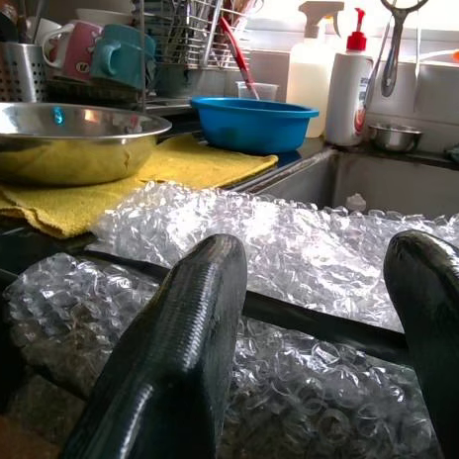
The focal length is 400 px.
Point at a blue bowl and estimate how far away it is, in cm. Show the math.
Position in the image: (232, 133)
Endpoints: (201, 121), (305, 131)
Span in pixels = sqrt((305 - 201)^2 + (131 - 121)^2) = 104 px
Actual span: about 12.9 cm
Distance from the camera = focal length * actual span / span in pixels = 400 * 12.9 / 104 = 49.6 cm
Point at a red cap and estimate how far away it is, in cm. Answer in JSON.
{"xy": [356, 43], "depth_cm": 57.5}
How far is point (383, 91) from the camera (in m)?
0.607
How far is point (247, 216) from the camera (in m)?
0.199
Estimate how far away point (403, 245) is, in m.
0.099
